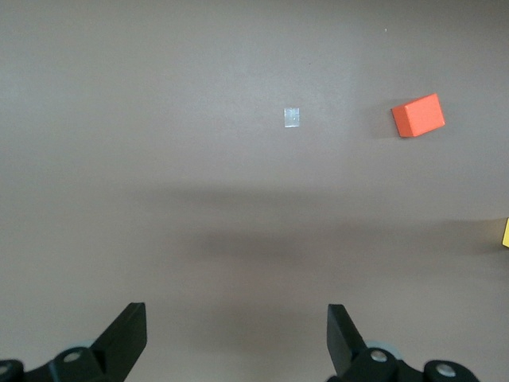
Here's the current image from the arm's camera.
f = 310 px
Fingertips: closer than 0.2 m to the red block at <419, 115>? -> Nope
